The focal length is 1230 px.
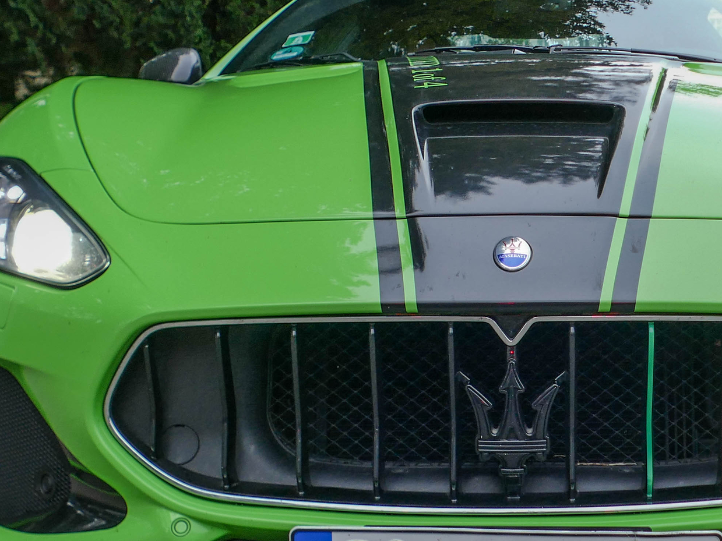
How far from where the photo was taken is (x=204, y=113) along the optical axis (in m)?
2.53

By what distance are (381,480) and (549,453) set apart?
26cm

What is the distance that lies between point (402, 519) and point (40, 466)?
0.62 m

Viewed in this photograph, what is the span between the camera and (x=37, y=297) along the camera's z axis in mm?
2006

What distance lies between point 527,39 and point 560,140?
94 cm

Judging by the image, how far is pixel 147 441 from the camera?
6.41 feet

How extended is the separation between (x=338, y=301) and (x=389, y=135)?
0.48m

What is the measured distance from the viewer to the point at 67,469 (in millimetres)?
2000

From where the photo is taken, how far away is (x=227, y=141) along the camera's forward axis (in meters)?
2.31

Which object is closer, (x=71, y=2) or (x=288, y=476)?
(x=288, y=476)

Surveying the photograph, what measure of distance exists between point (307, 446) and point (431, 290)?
31 centimetres

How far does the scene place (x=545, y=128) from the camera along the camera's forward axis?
7.26 ft

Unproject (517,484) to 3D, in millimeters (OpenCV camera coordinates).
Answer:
(232, 320, 1805)

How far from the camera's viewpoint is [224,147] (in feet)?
7.49

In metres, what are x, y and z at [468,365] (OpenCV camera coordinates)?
(0.16, 0.14, 1.86)

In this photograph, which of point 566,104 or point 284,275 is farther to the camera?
point 566,104

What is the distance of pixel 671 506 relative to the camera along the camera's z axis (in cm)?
175

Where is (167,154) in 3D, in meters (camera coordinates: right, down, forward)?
(-0.34, -0.21, 2.28)

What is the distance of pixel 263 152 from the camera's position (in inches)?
87.4

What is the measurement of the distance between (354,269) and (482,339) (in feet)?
0.73

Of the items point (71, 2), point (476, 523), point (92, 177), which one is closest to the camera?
point (476, 523)

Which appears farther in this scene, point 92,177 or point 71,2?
point 71,2

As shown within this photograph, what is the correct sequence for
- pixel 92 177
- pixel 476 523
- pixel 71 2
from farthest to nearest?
1. pixel 71 2
2. pixel 92 177
3. pixel 476 523
